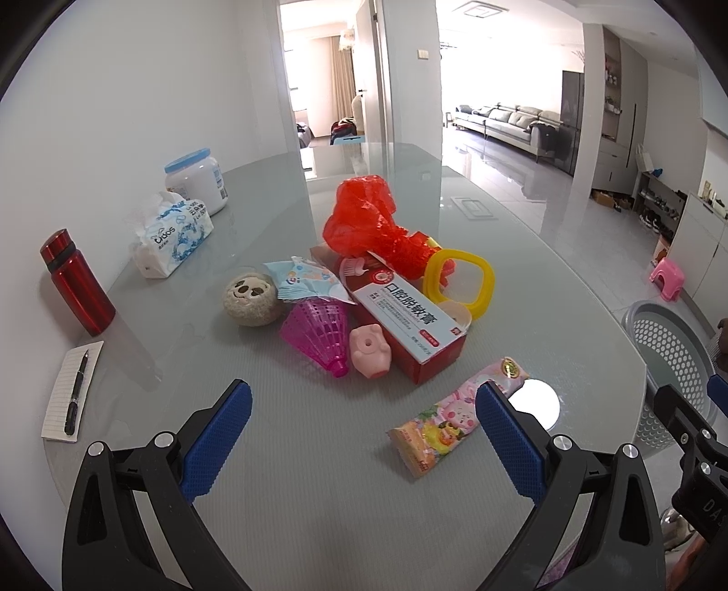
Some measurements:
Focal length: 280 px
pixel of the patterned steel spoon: no patterned steel spoon in view
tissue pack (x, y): (169, 232)
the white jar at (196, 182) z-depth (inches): 20
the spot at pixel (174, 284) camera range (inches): 15
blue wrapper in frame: yes
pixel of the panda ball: (251, 298)
